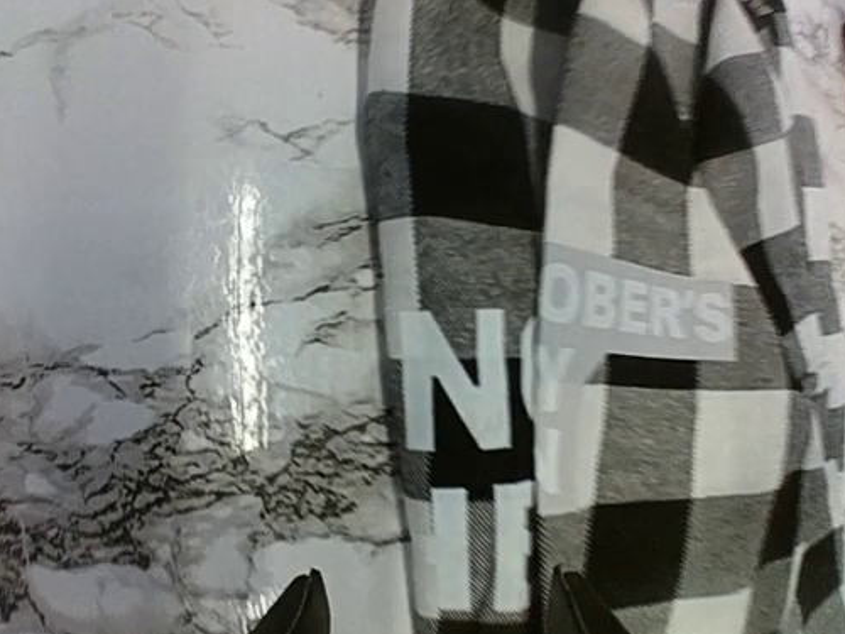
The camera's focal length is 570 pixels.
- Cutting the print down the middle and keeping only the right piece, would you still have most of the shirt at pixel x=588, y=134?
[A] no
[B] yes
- [B]
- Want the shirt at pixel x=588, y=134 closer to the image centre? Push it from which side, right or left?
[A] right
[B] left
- [A]
